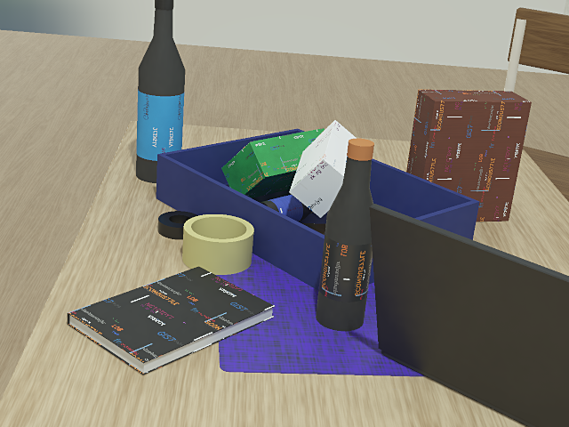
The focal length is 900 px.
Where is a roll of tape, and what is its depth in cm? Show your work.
Pixel: (214, 250)
Edges: (183, 242), (252, 246)
Size in pixels = √((252 − 183)² + (246 − 242)²) = 69 px
Physical size ≈ 9.2 cm
Distance from the camera = focal length × physical size ÷ size in pixels = 900 × 9.2 ÷ 69 = 120.0 cm
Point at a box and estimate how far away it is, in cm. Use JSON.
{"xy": [268, 164], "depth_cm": 139.2}
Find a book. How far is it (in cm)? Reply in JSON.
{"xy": [170, 318], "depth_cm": 105.3}
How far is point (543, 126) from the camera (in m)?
4.605
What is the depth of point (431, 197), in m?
1.392
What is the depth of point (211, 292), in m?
1.124
